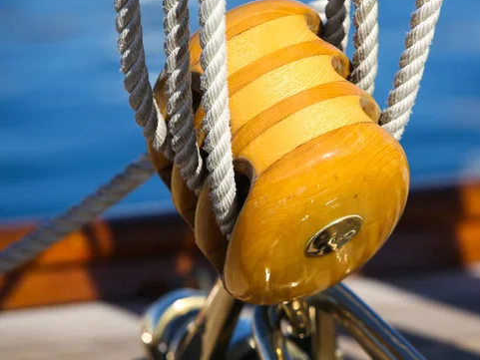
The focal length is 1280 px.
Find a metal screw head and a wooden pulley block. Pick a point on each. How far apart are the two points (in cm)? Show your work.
Metal screw head: at (333, 235), depth ≈ 67.3 cm
Wooden pulley block: at (292, 161), depth ≈ 65.4 cm
Offset across the image ≈ 4.5 cm
Depth offset = 67.3 - 65.4 = 1.9 cm
Straight-line distance = sqrt(offset across the image^2 + depth offset^2) = sqrt(4.5^2 + 1.9^2) = 4.9 cm
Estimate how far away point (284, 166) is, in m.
0.654
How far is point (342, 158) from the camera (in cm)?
65.6
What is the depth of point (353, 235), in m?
0.682
